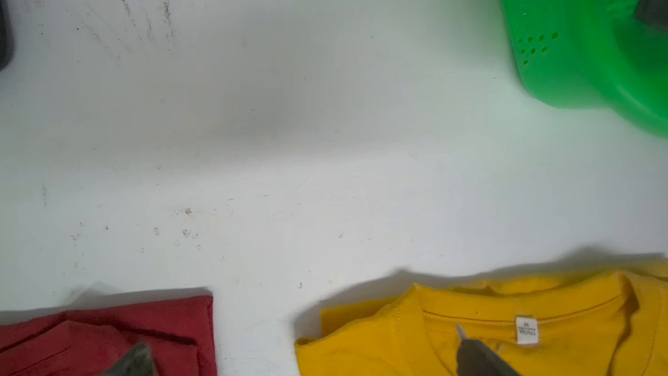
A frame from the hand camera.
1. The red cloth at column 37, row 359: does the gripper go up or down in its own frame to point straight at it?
down
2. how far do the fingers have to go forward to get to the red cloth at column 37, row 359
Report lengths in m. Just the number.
0.078
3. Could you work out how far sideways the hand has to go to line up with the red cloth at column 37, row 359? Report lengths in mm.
left by 188
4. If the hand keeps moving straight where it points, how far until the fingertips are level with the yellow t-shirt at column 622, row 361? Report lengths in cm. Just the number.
7.5
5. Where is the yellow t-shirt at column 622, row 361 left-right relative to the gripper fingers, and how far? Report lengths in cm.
right by 21.5
